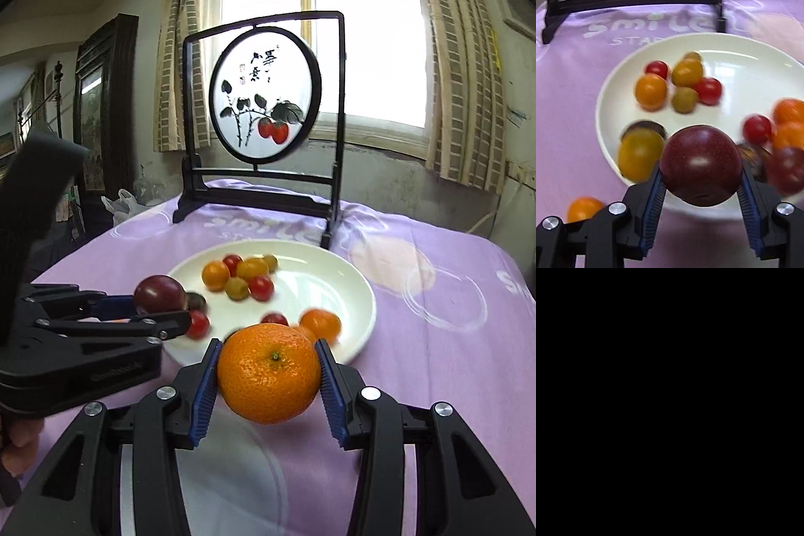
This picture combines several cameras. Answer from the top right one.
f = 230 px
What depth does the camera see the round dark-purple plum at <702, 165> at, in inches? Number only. 3.8
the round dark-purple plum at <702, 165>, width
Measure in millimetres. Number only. 39
